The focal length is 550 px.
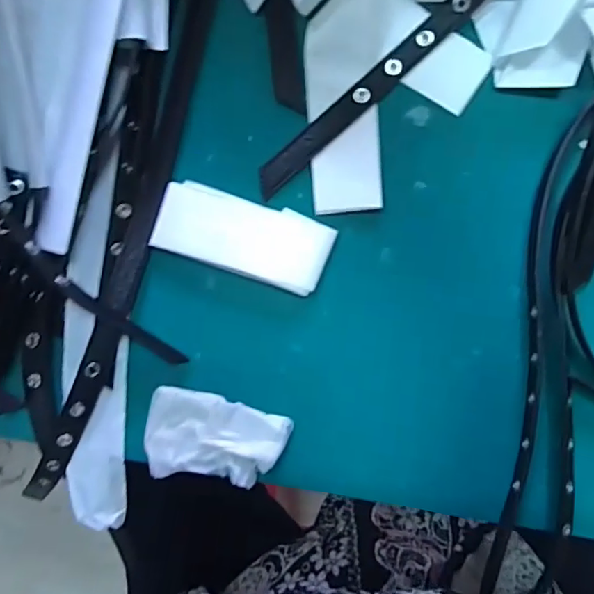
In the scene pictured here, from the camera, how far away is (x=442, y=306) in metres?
0.394

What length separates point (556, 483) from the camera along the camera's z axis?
0.385m

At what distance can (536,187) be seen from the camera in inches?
15.06

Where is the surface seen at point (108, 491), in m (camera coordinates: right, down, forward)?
(-0.141, 0.146, 0.407)

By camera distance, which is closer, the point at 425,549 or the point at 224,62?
the point at 224,62

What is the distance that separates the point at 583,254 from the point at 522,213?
0.048m

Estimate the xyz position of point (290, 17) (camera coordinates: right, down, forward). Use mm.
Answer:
(-5, -194, 386)

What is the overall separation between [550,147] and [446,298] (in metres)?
0.123

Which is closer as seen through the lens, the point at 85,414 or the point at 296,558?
the point at 85,414

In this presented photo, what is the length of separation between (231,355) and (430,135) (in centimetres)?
20.9

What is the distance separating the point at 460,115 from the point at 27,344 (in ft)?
1.110

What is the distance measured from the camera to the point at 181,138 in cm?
39.5

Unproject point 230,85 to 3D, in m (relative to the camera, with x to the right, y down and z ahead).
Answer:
(-0.048, -0.151, 0.395)

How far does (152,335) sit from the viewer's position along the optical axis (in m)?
0.394

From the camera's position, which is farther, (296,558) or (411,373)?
(296,558)

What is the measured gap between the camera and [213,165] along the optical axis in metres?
0.394

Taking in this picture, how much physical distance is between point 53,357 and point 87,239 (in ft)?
0.290

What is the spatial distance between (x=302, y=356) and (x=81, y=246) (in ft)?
0.581

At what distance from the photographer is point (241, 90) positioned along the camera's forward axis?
0.395 metres

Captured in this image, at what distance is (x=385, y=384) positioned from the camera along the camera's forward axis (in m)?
0.395

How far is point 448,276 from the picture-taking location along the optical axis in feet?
1.288
